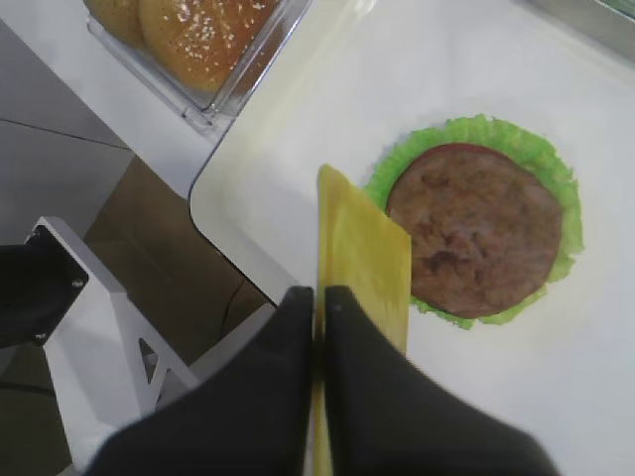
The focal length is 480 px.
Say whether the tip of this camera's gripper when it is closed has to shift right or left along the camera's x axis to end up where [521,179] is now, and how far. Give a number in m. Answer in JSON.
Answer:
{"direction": "right", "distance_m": 0.102}

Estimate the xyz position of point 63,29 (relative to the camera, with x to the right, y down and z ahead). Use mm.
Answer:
(-223, -169, 425)

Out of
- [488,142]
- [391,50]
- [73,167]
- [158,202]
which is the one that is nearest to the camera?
[488,142]

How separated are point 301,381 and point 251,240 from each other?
0.907 feet

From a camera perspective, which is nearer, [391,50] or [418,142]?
[418,142]

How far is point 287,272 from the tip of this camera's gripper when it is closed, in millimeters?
222

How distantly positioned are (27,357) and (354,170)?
152.8cm

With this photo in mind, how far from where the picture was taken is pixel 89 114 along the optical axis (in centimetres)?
122.3

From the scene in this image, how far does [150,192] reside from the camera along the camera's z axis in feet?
4.65

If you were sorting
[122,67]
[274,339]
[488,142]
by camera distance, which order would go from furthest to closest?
[122,67] > [488,142] > [274,339]

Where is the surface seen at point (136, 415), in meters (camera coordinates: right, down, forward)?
(-0.195, 0.204, 0.519)

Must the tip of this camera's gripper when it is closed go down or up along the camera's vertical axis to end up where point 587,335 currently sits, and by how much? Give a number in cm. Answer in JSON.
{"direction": "down", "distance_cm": 3.0}

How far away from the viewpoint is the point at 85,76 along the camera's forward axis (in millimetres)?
414

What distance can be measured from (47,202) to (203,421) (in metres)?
1.43

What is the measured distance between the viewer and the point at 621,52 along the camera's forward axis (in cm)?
26.9

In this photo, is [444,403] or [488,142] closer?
[444,403]

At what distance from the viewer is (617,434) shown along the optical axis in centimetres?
26.7

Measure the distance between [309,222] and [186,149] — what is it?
118 millimetres

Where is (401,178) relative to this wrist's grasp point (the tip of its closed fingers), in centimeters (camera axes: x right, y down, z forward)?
(4.6, -5.9, 15.6)

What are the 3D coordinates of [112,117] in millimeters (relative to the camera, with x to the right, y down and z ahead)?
(-171, -87, 402)

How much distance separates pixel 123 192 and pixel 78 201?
122mm

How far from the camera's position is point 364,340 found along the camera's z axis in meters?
0.09

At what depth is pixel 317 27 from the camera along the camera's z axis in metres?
0.33

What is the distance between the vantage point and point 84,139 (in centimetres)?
126.0

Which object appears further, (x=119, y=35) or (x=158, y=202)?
(x=158, y=202)

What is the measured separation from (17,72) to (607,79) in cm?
110.1

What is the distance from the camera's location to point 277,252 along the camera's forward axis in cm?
34.3
